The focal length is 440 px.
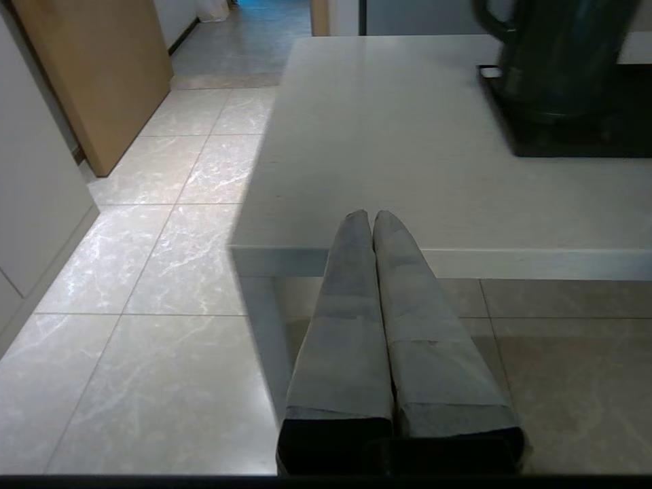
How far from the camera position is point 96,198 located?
1926 millimetres

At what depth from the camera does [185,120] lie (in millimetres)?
2499

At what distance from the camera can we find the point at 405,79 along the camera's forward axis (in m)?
0.680

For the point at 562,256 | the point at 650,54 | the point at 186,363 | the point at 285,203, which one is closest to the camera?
the point at 562,256

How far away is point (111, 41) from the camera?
2.124 m

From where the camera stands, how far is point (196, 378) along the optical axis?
125.5 cm

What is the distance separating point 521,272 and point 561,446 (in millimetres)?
919

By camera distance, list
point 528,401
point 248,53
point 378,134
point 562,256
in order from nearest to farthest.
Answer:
1. point 562,256
2. point 378,134
3. point 528,401
4. point 248,53

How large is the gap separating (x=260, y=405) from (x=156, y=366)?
34.8 cm

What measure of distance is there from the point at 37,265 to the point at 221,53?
2322mm

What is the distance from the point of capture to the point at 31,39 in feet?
5.433

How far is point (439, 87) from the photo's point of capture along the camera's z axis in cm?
65.4

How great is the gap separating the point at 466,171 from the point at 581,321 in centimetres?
110.2

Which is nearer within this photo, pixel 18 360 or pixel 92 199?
pixel 18 360

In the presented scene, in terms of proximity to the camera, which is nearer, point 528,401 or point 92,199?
point 528,401

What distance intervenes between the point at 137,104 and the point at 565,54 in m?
2.337

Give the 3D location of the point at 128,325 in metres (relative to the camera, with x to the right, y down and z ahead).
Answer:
(-0.635, 0.261, 1.402)

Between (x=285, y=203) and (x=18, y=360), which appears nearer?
(x=285, y=203)

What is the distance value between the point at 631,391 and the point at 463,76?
3.366 feet

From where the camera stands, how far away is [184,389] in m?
1.232

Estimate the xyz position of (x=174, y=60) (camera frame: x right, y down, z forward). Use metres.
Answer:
(-1.098, -1.327, 3.190)

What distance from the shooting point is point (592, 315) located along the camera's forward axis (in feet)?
4.418

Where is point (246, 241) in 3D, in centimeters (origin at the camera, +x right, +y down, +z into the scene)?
(-7.5, -0.2, 41.2)
